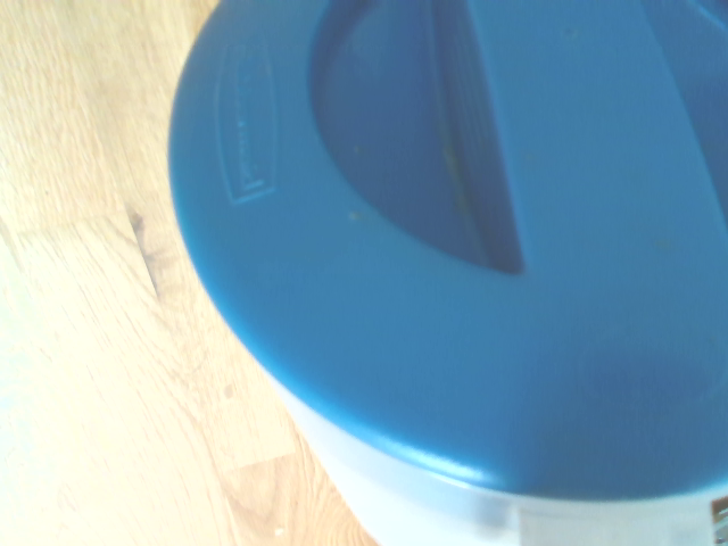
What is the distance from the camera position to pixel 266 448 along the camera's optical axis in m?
0.47

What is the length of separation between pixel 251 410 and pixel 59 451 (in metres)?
0.12

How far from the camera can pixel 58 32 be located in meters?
0.29

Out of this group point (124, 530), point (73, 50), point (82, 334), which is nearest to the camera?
point (73, 50)

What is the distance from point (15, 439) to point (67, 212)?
0.17 metres

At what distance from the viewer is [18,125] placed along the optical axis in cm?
30.9

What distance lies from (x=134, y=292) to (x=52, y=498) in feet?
0.59

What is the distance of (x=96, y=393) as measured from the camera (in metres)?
0.41

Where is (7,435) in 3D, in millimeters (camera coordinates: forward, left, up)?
(416, 214, -101)

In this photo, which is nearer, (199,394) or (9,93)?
(9,93)

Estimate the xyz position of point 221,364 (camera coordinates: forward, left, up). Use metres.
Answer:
(0.418, 0.087, -0.059)

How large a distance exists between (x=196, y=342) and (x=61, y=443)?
112mm

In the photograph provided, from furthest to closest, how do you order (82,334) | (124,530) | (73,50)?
(124,530) > (82,334) > (73,50)

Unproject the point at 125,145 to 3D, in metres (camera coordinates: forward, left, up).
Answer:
(0.325, 0.112, 0.057)

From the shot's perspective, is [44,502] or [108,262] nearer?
[108,262]

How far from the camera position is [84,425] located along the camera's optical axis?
42.5 centimetres

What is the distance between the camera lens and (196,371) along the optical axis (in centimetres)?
41.7

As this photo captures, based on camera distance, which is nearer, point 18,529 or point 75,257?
point 75,257

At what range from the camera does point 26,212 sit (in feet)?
1.10

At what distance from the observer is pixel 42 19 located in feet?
0.94

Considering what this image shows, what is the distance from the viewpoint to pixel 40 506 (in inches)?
18.12

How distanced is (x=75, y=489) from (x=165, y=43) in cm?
30.7

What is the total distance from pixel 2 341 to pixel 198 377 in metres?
0.11
